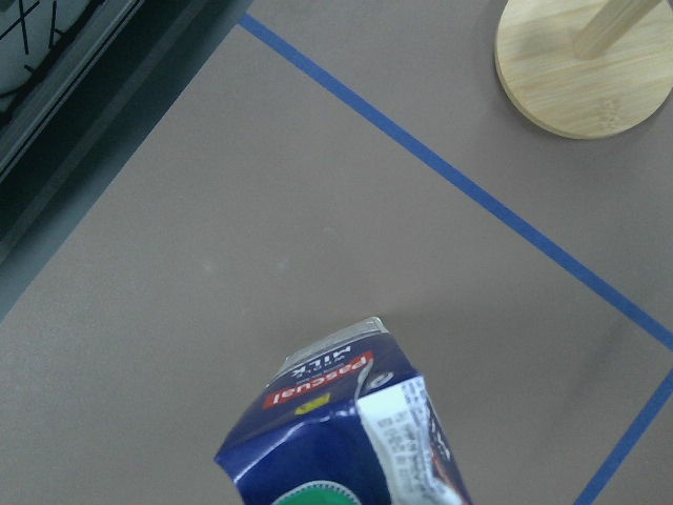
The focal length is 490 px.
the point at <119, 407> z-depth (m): 0.34
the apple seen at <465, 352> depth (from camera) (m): Not in the image.
